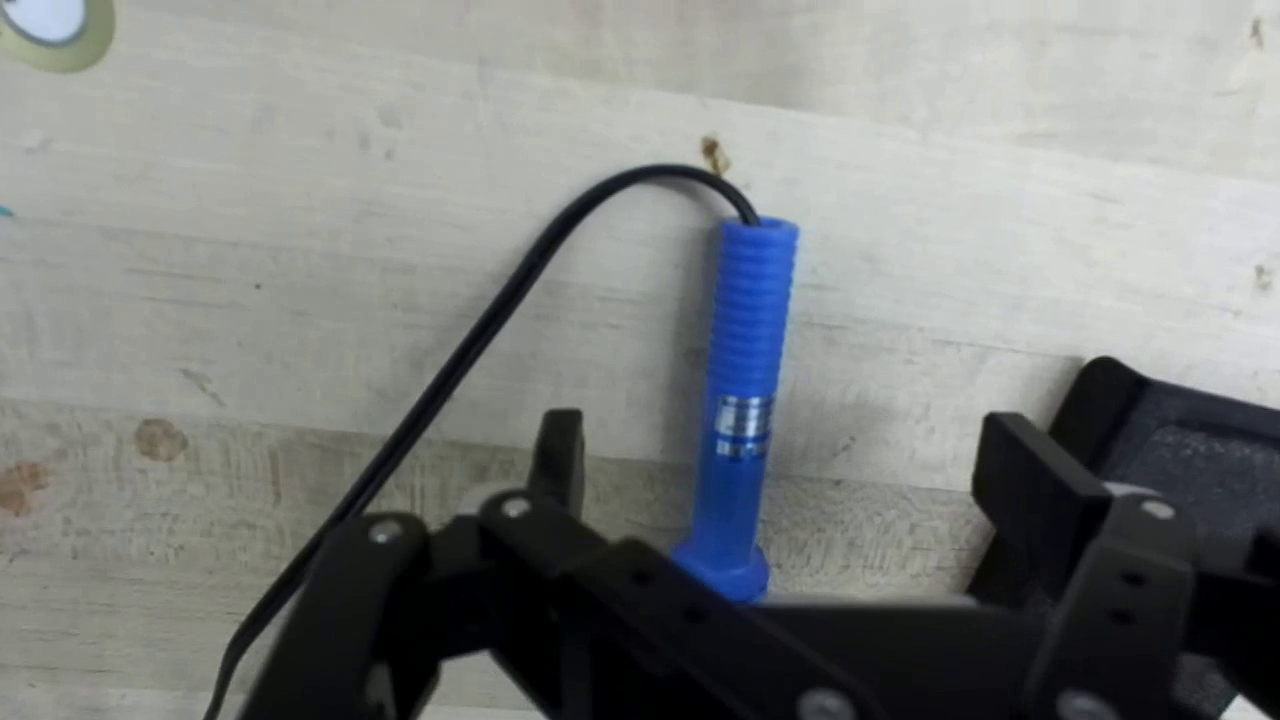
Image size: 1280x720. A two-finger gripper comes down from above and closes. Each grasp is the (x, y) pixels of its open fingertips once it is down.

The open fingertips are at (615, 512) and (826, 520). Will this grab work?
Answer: Yes

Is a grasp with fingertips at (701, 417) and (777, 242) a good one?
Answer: No

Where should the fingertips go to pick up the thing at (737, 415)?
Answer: [[651, 393], [815, 382]]

